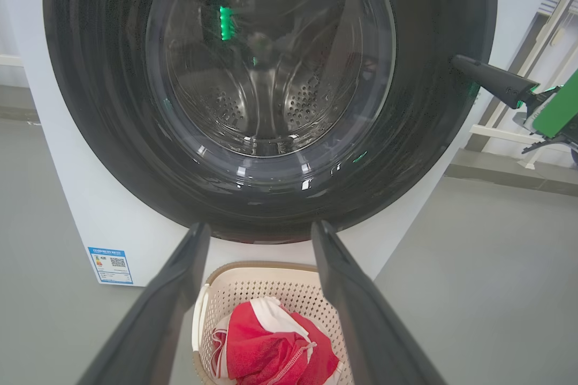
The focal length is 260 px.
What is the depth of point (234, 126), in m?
0.411
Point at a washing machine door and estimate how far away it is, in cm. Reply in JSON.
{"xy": [94, 134], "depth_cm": 33.3}
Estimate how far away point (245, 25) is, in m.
0.321
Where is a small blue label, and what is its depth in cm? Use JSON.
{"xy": [110, 264], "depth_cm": 54.0}
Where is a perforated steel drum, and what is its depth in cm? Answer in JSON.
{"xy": [265, 101], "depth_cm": 38.8}
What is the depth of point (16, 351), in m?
0.467
